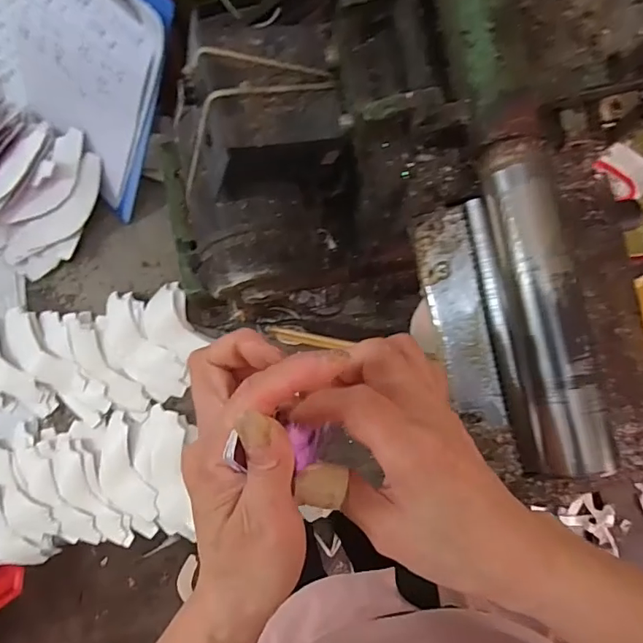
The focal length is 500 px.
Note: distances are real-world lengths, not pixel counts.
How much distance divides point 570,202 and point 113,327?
0.418 m

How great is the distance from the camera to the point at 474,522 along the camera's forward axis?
0.204 m

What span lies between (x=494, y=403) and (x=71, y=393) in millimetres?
413

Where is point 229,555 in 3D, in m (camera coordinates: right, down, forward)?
(-0.038, 0.095, 0.194)

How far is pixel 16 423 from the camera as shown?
0.494 m

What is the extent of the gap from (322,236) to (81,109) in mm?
259

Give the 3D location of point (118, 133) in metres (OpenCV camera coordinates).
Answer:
(-0.191, -0.172, 0.471)

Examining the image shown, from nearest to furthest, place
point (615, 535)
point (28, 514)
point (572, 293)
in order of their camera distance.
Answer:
point (572, 293), point (28, 514), point (615, 535)

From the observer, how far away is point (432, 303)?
323mm

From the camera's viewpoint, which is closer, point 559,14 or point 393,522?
point 393,522

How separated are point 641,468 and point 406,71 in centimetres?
26.8

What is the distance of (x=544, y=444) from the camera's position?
0.274 m

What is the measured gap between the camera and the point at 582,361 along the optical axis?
0.267m

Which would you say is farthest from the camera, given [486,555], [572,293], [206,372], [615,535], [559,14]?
[615,535]

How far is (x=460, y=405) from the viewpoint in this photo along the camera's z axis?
311mm

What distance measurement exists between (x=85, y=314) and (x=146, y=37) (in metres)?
0.265

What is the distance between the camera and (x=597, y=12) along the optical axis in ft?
1.136

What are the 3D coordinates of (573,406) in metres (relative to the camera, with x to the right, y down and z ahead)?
(0.128, 0.045, 0.268)

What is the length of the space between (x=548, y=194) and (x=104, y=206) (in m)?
0.435

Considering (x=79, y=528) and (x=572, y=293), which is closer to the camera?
(x=572, y=293)

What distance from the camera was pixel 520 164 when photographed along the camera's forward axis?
0.285 metres

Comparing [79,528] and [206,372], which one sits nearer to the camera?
[206,372]

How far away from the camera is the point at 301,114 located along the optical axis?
1.114 feet
